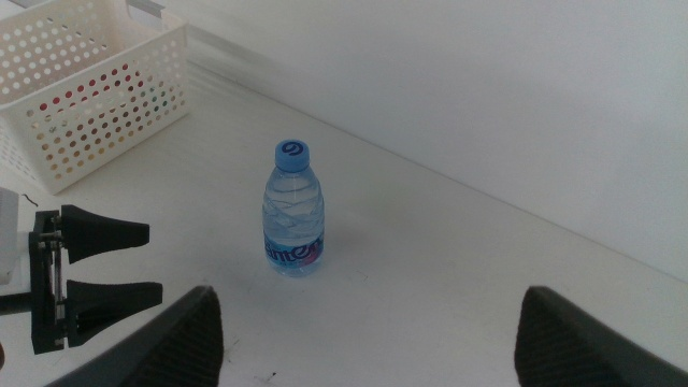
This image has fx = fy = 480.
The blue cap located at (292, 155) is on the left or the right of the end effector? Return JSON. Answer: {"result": "left"}
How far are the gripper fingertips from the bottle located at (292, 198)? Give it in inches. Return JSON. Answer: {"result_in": 13.8}
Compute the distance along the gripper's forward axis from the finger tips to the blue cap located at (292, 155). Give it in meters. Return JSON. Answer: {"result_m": 0.325}
